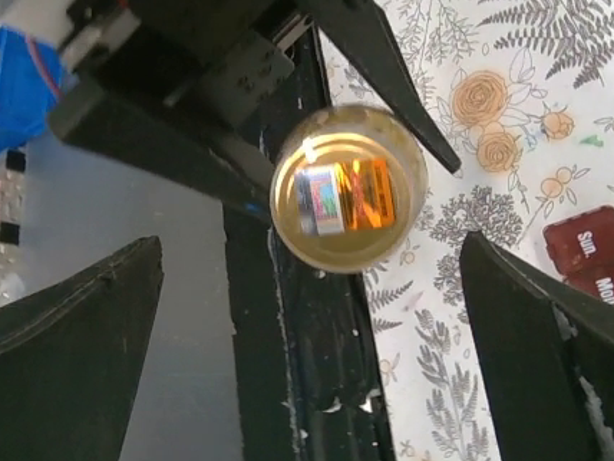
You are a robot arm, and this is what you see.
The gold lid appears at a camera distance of 15.3 cm.
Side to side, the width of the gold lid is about 3.9 cm.
